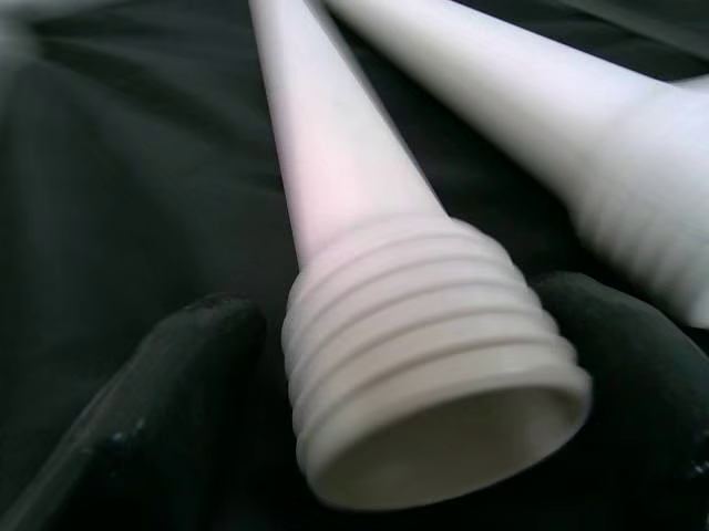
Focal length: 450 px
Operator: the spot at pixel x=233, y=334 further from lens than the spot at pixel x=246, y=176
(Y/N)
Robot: N
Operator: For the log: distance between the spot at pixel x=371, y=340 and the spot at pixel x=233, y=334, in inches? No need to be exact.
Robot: 1 inch
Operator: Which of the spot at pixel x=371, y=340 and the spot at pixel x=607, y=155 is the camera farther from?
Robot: The spot at pixel x=607, y=155
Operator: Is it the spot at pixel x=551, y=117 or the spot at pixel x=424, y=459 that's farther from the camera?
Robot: The spot at pixel x=551, y=117
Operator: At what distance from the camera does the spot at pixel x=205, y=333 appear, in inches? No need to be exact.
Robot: 3 inches
